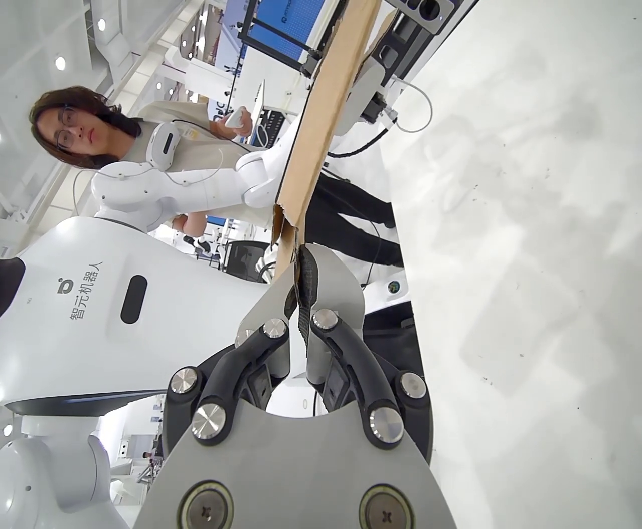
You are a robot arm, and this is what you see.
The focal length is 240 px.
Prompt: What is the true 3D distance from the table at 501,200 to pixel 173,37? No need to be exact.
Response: Just about 6.39 m.

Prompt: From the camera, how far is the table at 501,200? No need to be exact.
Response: It's 0.32 m away.

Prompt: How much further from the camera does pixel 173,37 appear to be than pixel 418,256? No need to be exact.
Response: Close to 3.87 m.

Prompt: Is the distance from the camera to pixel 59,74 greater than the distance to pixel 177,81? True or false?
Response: False.

